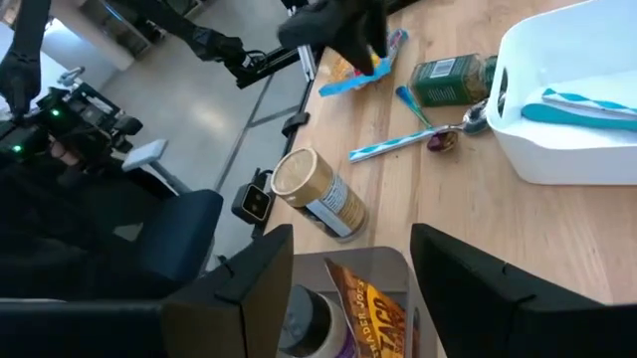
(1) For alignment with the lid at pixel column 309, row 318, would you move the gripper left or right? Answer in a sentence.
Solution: To grasp the lid at pixel column 309, row 318, the jaws have to slide left.
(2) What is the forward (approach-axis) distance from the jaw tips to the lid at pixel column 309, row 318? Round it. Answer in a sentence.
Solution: The remaining forward travel before the fingers are even with the lid at pixel column 309, row 318 is 0.06m.
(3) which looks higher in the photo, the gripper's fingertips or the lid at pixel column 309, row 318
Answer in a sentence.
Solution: The gripper's fingertips are higher in the photo.
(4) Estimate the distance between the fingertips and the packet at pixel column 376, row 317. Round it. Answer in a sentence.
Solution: Measured from the fingertips, the packet at pixel column 376, row 317 is 0.12m away.
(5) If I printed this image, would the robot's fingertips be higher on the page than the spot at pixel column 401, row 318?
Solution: Yes.
